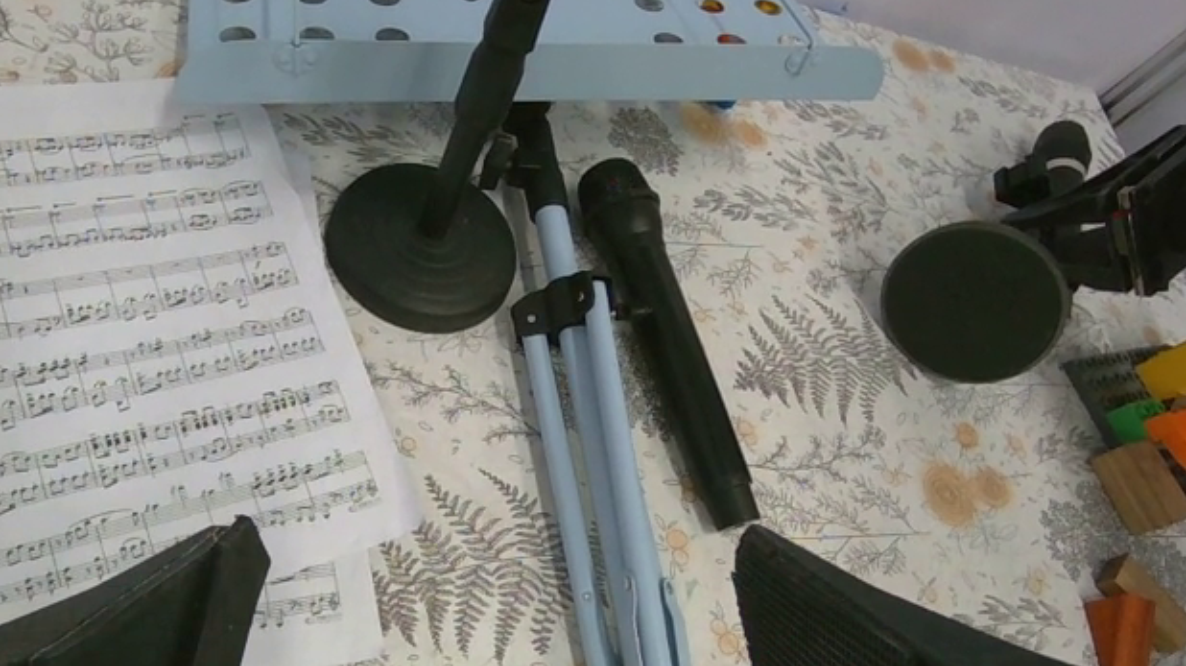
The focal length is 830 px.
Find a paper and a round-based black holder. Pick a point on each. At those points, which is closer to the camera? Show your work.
Paper: at (129, 400), depth ≈ 38.6 cm
Round-based black holder: at (975, 290), depth ≈ 52.3 cm
Comparison: 38.6 < 52.3
Closer: paper
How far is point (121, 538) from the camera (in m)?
0.360
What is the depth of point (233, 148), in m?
0.462
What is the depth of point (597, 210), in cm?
49.1
